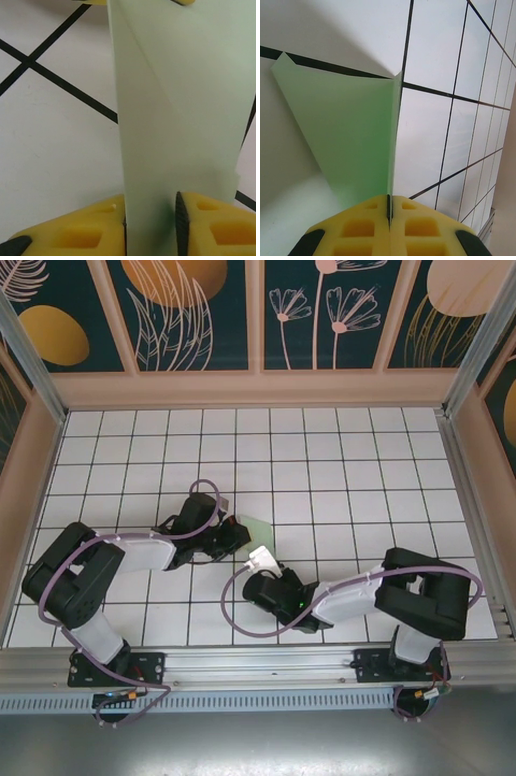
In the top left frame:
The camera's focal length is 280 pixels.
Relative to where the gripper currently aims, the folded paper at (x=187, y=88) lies 1 cm to the right and 3 cm up.
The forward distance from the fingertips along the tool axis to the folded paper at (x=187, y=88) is 4 cm.
